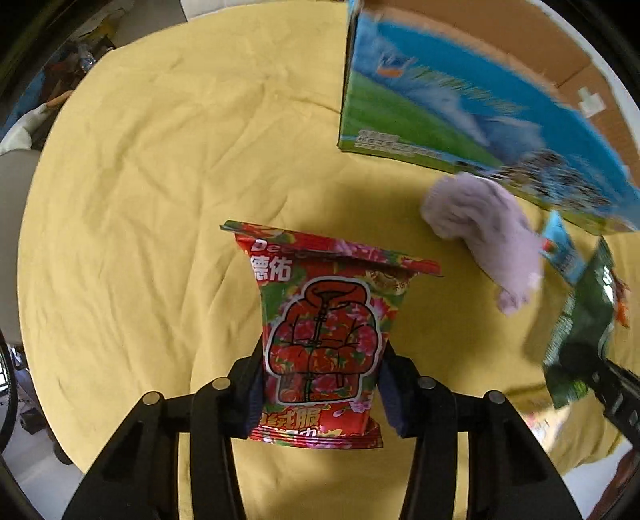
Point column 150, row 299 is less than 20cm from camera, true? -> yes
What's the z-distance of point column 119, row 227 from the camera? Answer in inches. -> 5.4in
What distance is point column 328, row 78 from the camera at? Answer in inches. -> 5.7in
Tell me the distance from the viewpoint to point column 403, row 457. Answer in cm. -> 13.9cm
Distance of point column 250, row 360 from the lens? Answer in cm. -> 9.1cm
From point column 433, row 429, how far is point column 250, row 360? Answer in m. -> 0.071m
